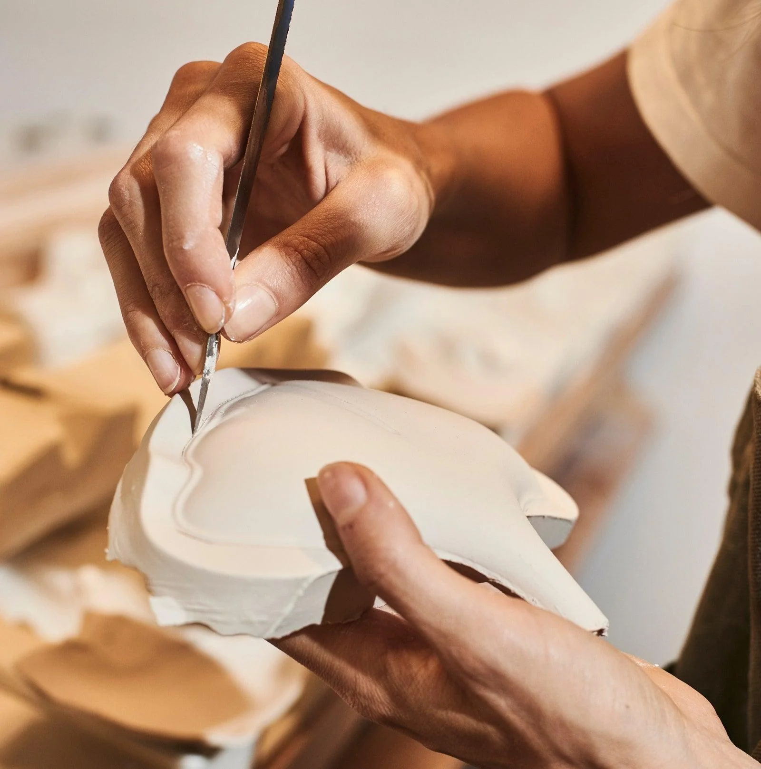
**How far back from the lens is the leaf-shaped clay form? Use a full sentence.**
The range from the camera to the leaf-shaped clay form is 415 mm.

**Now find how far the point at (121, 519) is from the leaf-shaped clay form at (275, 523). Use a full sentence.**
A straight line from the leaf-shaped clay form at (275, 523) to the point at (121, 519) would be 55 mm long.

**Tell me how far it is between the point at (220, 270) and the point at (286, 581). Use a full sentence.**
Between the point at (220, 270) and the point at (286, 581), the distance is 109 mm.

**camera to the point at (286, 581) distance pls
Use a full sentence.**
From the viewpoint of this photo, the point at (286, 581) is 400 mm away.

**What depth does the camera see the point at (121, 519) at? Use a full sentence.**
The point at (121, 519) lies at roughly 423 mm from the camera.

